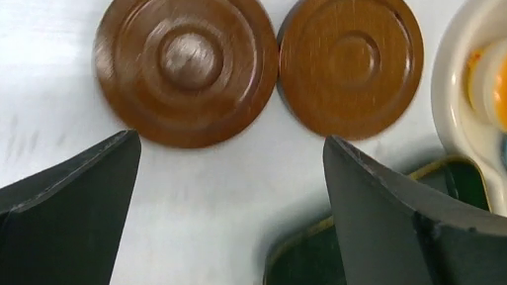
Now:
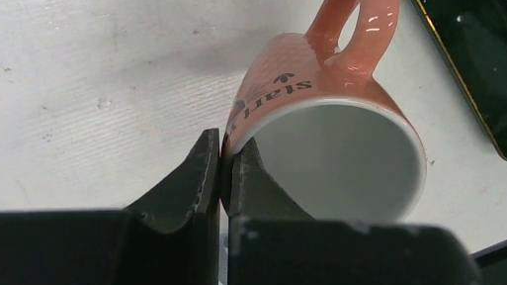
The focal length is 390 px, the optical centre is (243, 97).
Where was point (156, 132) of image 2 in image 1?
out of view
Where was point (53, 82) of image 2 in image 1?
out of view
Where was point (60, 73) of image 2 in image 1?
out of view
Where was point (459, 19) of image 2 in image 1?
out of view
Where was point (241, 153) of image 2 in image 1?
on the gripper
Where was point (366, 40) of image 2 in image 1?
out of view
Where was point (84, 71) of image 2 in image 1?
out of view
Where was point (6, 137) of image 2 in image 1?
out of view
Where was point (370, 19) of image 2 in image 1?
out of view
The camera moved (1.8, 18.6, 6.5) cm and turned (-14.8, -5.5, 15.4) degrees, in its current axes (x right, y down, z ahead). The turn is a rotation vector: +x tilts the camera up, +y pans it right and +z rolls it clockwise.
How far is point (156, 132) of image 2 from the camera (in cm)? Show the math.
Same point in image 1: out of view, so can't triangulate
Depth ≈ 25.3 cm
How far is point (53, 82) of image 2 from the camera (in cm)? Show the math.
Same point in image 1: out of view, so can't triangulate
Depth ≈ 22.9 cm
